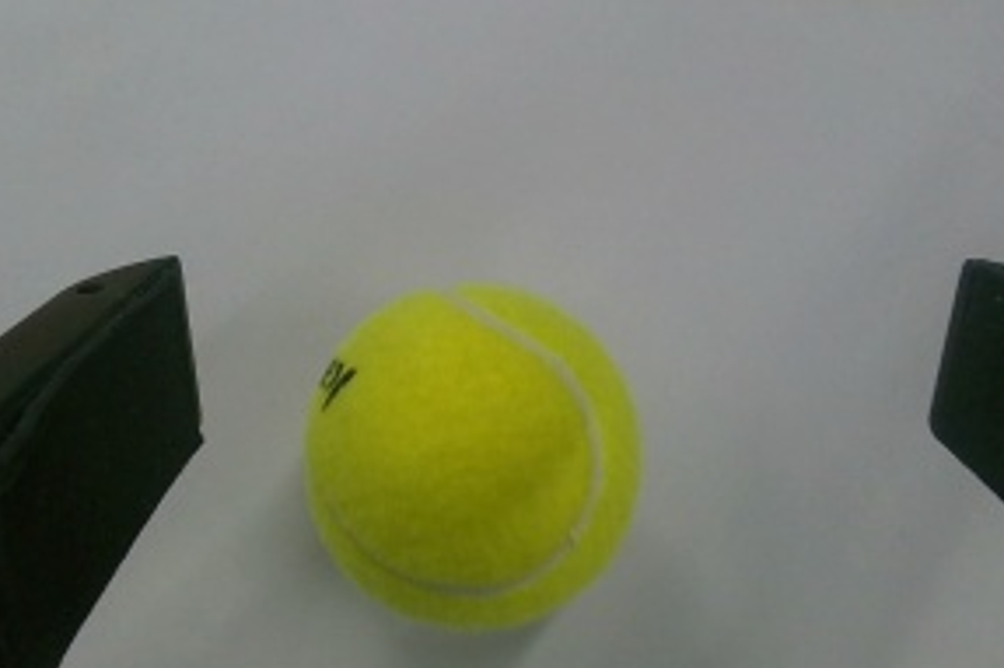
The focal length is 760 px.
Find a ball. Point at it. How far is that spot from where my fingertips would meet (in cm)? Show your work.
Where the fingertips would meet: at (550, 286), depth: about 11.2 cm
Ball: at (470, 459), depth: about 12.0 cm
Ahead = object depth - fingertip depth = 12.0 - 11.2 = 0.8 cm
Right of the fingertips: about -1.2 cm
Down from the fingertips: about 2.8 cm
Total distance = sqrt(ahead^2 + right^2 + down^2) = sqrt(0.8^2 + (-1.2)^2 + 2.8^2) = 3.1 cm
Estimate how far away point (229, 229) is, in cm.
19.5
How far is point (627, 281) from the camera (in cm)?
21.5
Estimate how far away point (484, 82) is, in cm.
23.0
